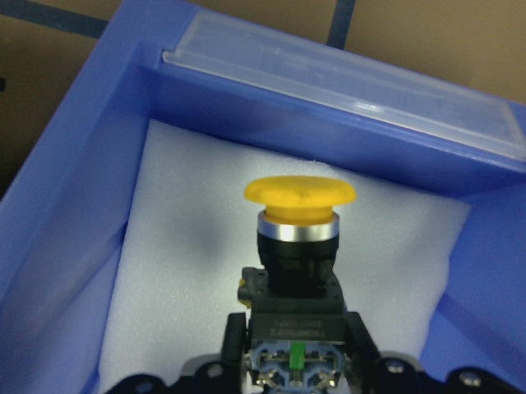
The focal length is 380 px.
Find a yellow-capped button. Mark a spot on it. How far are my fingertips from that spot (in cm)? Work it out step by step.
Where the fingertips would meet: at (293, 337), depth ≈ 16.0 cm
Yellow-capped button: at (304, 200), depth ≈ 13.3 cm
Forward = object depth − fingertip depth = 13.3 − 16.0 = -2.7 cm
Right of the fingertips ≈ 0.2 cm
Down from the fingertips ≈ -5.8 cm
Straight-line distance = √(forward² + right² + down²) = √((-2.7)² + 0.2² + (-5.8)²) = 6.4 cm
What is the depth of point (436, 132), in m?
0.15
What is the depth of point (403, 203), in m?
0.20
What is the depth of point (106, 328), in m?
0.19
